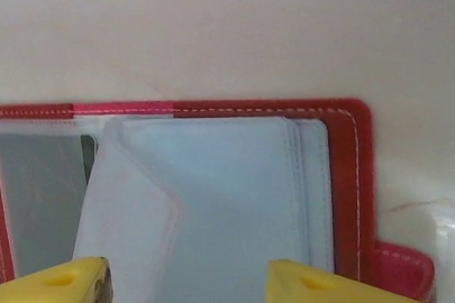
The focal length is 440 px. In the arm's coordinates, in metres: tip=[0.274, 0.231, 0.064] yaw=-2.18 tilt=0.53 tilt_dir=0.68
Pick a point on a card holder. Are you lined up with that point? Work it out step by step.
Card holder: pixel (348, 177)
Where the gripper would land: (266, 186)
Offset right in the picture ≈ 0.022 m
Offset up in the picture ≈ 0.008 m
Picture right, in the arm's axes = (cos(yaw), sin(yaw)) = (cos(-2.18), sin(-2.18)) = (-0.572, -0.820)
Picture up, in the arm's axes = (-sin(yaw), cos(yaw)) = (0.820, -0.572)
Move = offset right · picture right + offset up · picture up = 0.022 · (-0.572, -0.820) + 0.008 · (0.820, -0.572) = (-0.006, -0.023) m
Goal = tip + move = (0.274, 0.231) + (-0.006, -0.023) = (0.268, 0.208) m
Length of the move = √((-0.006)² + (-0.023)²) = 0.024 m
Lined up (within 0.02 m)? 0.024 ≥ 0.02, so no
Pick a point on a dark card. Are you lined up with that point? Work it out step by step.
Dark card: pixel (38, 200)
Where the gripper would land: (266, 186)
Offset right in the picture ≈ -0.101 m
Offset up in the picture ≈ -0.032 m
Picture right, in the arm's axes = (cos(yaw), sin(yaw)) = (cos(-2.18), sin(-2.18)) = (-0.572, -0.820)
Picture up, in the arm's axes = (-sin(yaw), cos(yaw)) = (0.820, -0.572)
Move = offset right · picture right + offset up · picture up = -0.101 · (-0.572, -0.820) + (-0.032) · (0.820, -0.572) = (0.032, 0.101) m
Goal = tip + move = (0.274, 0.231) + (0.032, 0.101) = (0.306, 0.332) m
Length of the move = √(0.032² + 0.101²) = 0.106 m
Lined up (within 0.02 m)? 0.106 ≥ 0.02, so no
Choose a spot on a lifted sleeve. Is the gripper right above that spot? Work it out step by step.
Lifted sleeve: pixel (128, 233)
Where the gripper would land: (266, 186)
Offset right in the picture ≈ -0.052 m
Offset up in the picture ≈ -0.032 m
Picture right, in the arm's axes = (cos(yaw), sin(yaw)) = (cos(-2.18), sin(-2.18)) = (-0.572, -0.820)
Picture up, in the arm's axes = (-sin(yaw), cos(yaw)) = (0.820, -0.572)
Move = offset right · picture right + offset up · picture up = -0.052 · (-0.572, -0.820) + (-0.032) · (0.820, -0.572) = (0.004, 0.061) m
Goal = tip + move = (0.274, 0.231) + (0.004, 0.061) = (0.278, 0.292) m
Length of the move = √(0.004² + 0.061²) = 0.061 m
Lined up (within 0.02 m)? 0.061 ≥ 0.02, so no
